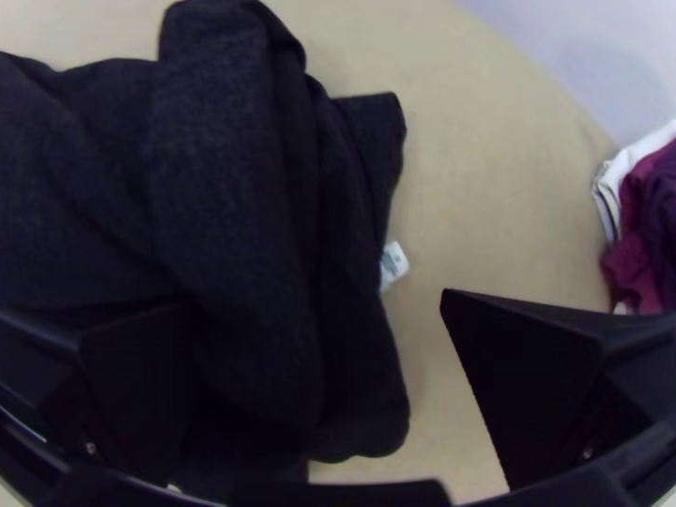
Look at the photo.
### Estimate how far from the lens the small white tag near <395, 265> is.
143mm

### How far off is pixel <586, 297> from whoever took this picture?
205mm

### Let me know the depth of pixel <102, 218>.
100mm

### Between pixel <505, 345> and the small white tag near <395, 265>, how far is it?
77mm

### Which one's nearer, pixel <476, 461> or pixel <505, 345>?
pixel <505, 345>

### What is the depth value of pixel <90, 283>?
102mm

